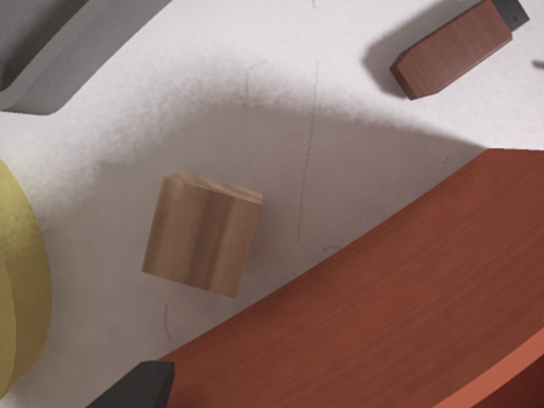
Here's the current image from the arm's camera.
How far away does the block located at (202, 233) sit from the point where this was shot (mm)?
98 millimetres
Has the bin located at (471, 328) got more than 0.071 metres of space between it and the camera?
no
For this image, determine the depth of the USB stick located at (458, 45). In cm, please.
10.8 centimetres
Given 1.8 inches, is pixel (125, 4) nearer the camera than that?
no
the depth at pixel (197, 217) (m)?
0.098 metres
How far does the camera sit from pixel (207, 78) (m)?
0.117 metres
